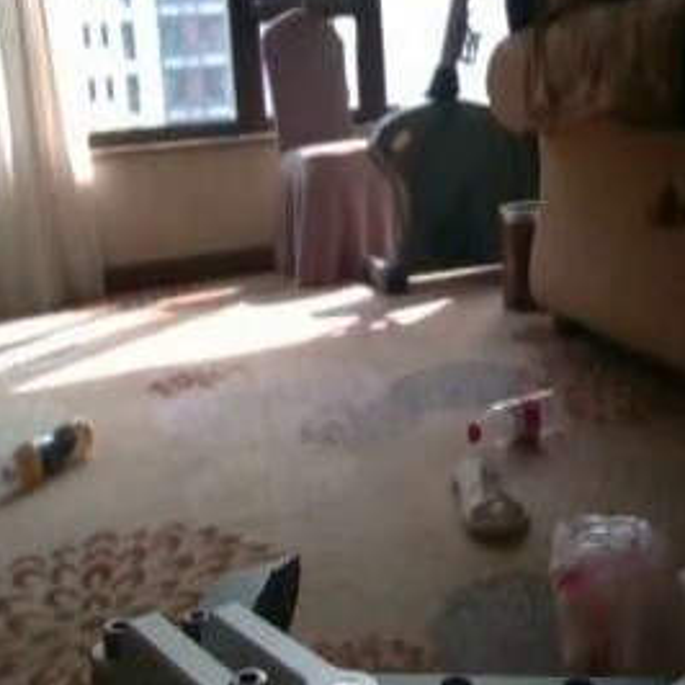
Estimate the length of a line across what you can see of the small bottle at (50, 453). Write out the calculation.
Physical size ≈ 17.3 cm
Edge pixels: (13, 473), (91, 433)
Size in pixels = √((91 - 13)² + (473 - 433)²) = 88 px
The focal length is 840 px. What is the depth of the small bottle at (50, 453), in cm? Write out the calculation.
Depth = focal length · physical size / size in pixels = 840 · 17.3 / 88 = 165.1 cm
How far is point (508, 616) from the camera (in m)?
1.13
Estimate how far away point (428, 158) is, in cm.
330.8
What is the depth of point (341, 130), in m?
3.93
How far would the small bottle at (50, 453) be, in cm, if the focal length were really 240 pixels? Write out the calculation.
Depth = focal length · physical size / size in pixels = 240 · 17.3 / 88 = 47.2 cm
